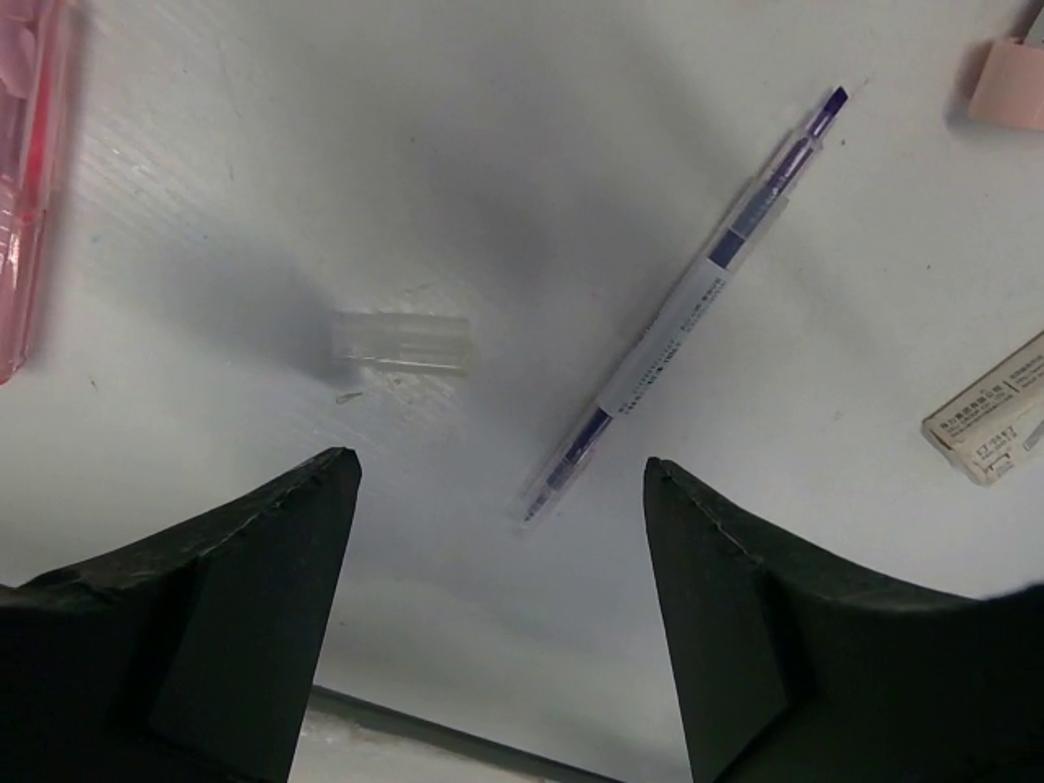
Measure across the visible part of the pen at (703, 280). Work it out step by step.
Physical size ≈ 14.4 cm
Opposite edges: (521, 526), (844, 91)
Size in the image = √((844 − 521)² + (526 − 91)²) = 542 px
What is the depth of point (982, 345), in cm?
19.8
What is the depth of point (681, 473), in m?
0.130
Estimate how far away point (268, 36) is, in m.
0.118
